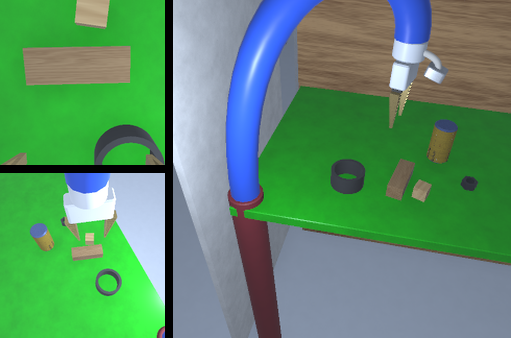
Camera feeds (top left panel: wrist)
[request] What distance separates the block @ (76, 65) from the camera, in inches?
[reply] 11.6 in
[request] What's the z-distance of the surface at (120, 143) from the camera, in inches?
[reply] 11.7 in
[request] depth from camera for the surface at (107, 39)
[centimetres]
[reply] 32.8 cm
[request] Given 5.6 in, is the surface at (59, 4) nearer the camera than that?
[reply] nope
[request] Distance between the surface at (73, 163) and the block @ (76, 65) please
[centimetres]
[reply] 15.5 cm
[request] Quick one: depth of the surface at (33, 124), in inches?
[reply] 13.8 in
